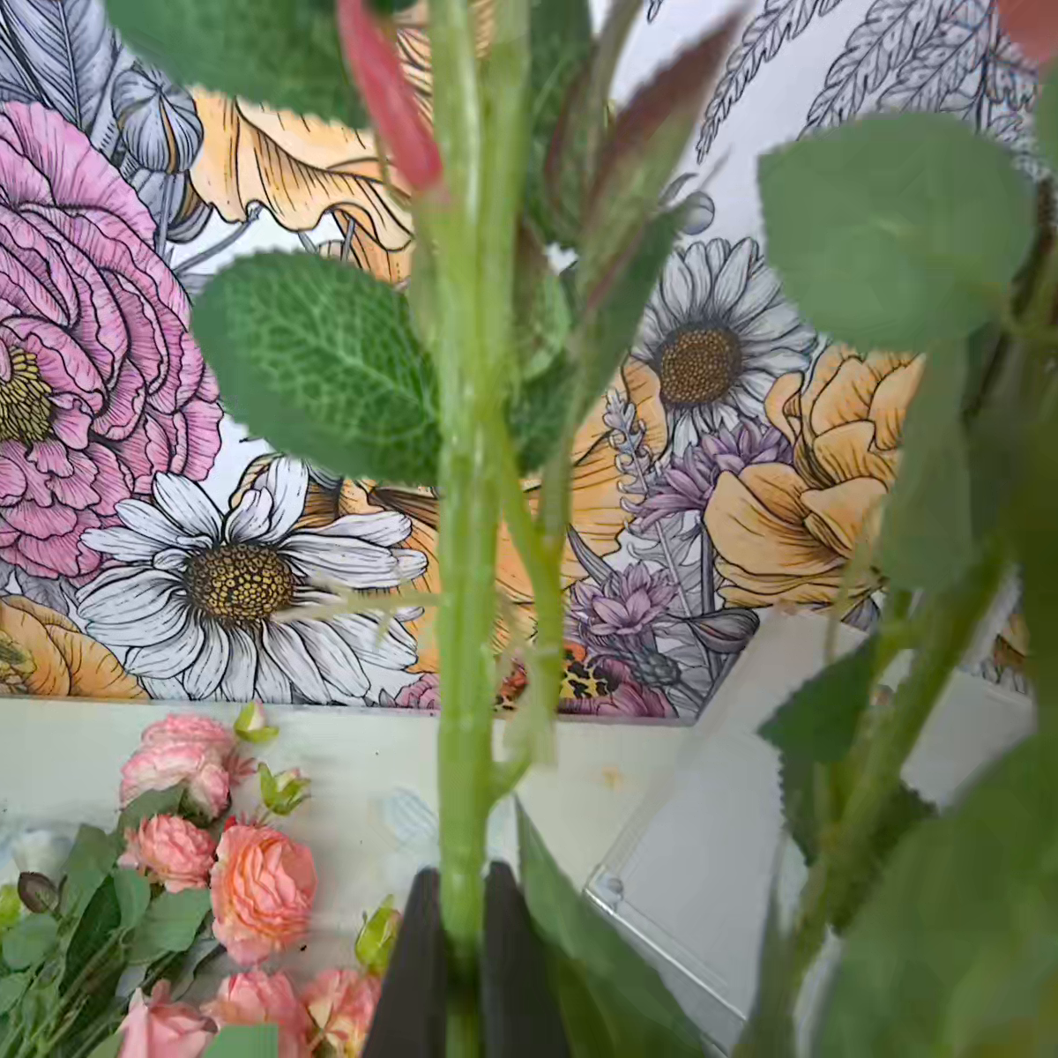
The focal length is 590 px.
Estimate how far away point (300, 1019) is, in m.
0.332
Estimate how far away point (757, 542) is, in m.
0.453
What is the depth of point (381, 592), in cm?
51.1
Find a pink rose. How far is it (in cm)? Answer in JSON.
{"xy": [265, 868], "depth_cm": 37.1}
